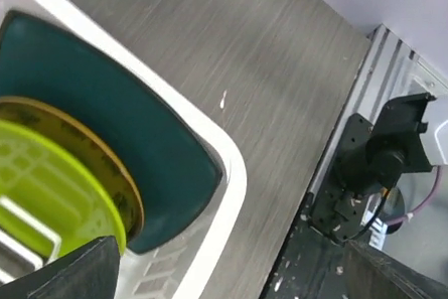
1. To tow the green plate at (12, 165) closer to the centre of the photo, which side of it should the rope be tied to, left or right?
right
2. Suppose a fan blew on the green plate at (12, 165) from the side that faces the centre of the picture. Which way would it get pushed, right or left?
left
